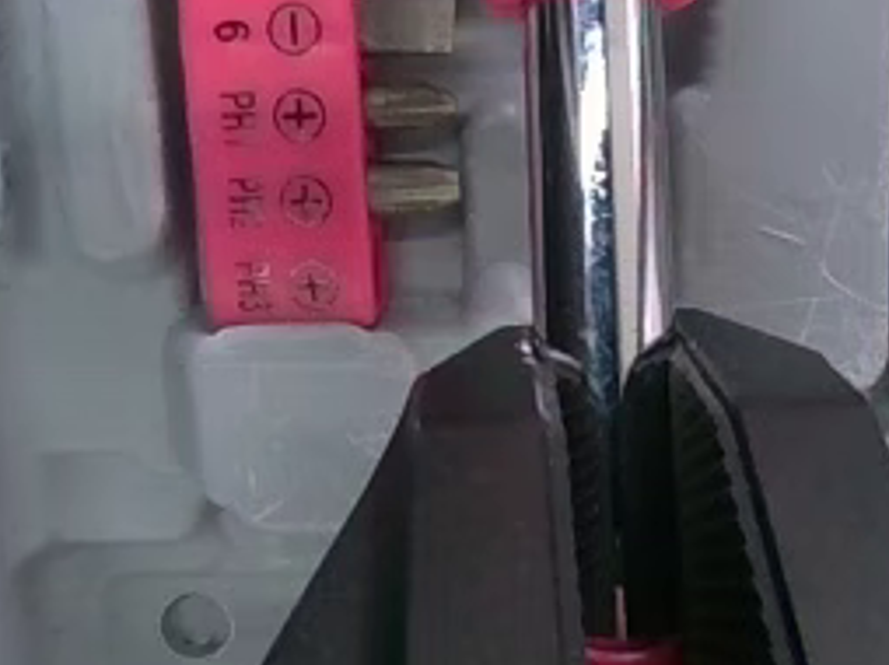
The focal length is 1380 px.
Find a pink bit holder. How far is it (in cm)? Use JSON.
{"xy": [278, 68], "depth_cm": 12.5}
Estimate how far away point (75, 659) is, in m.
0.15
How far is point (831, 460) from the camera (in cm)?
7.4
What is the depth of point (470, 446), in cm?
7.6
